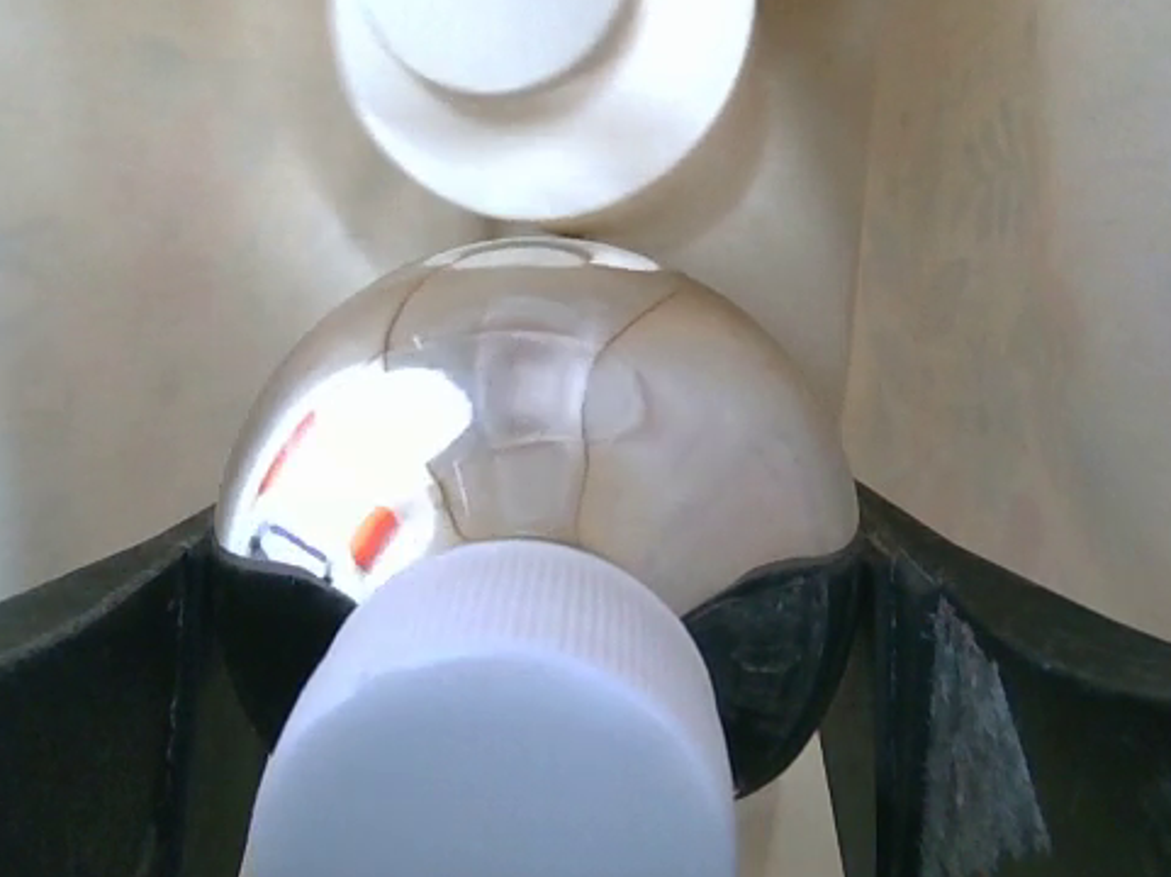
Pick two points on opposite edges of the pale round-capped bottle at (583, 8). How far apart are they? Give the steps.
Real span ≈ 6.4 cm
Opposite edges: (329, 8), (753, 8)
Span in pixels = 753 - 329 = 424 px
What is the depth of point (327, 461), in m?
0.095
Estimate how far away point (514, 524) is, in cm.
9.1
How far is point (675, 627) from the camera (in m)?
0.079
